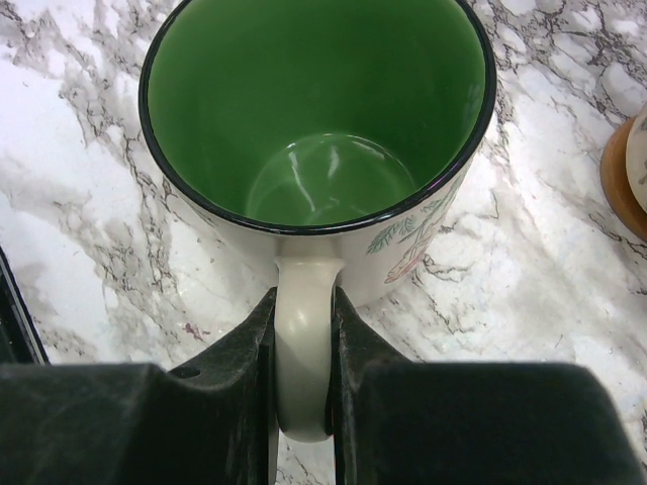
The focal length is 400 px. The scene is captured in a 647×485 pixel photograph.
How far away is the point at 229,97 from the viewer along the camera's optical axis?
157 millimetres

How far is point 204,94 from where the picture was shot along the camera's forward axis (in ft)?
0.471

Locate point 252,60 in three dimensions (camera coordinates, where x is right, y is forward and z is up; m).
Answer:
(-0.029, 0.154, 0.073)

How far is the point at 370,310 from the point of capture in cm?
21.1

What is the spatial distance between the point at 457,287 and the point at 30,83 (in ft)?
0.993

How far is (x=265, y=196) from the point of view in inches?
7.81

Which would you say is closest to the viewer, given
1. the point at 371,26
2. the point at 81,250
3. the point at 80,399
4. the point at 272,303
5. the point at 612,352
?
the point at 80,399

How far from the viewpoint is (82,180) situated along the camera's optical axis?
241 millimetres

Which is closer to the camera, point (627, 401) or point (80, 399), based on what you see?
point (80, 399)

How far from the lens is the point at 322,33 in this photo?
0.502 feet

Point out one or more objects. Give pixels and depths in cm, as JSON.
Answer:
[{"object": "green-lined mug", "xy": [314, 121], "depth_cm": 19.6}]

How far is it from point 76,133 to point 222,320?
6.17 inches

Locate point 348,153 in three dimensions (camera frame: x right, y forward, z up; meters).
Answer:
(0.011, 0.203, 0.047)

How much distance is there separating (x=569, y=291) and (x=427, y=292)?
76mm

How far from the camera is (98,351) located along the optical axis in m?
0.213

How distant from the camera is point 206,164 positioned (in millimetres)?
148

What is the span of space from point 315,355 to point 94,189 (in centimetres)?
20.6

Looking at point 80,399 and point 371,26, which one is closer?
point 80,399
